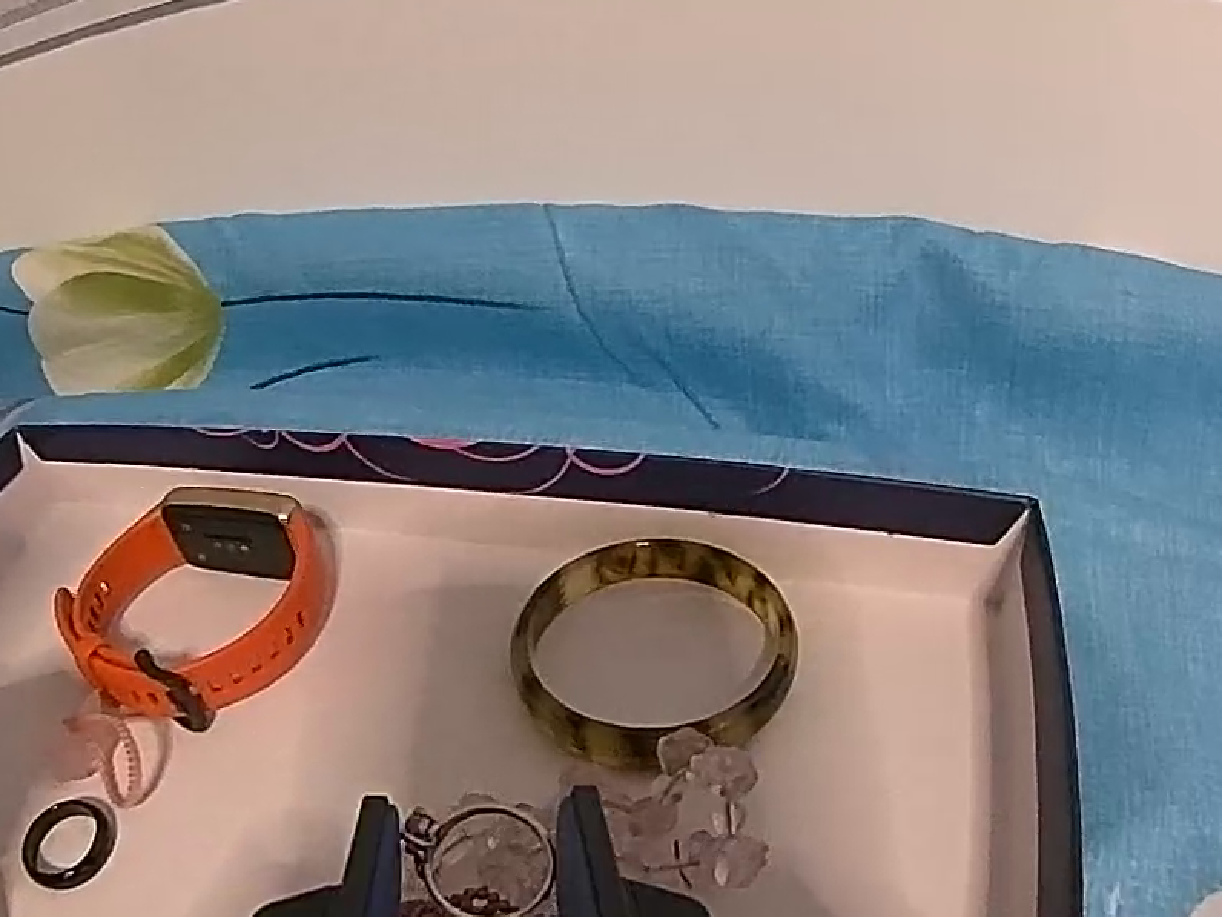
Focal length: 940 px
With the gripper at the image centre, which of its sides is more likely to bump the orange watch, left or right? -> left
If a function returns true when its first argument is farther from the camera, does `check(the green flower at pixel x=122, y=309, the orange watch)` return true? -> yes
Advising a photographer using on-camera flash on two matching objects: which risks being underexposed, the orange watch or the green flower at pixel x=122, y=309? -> the green flower
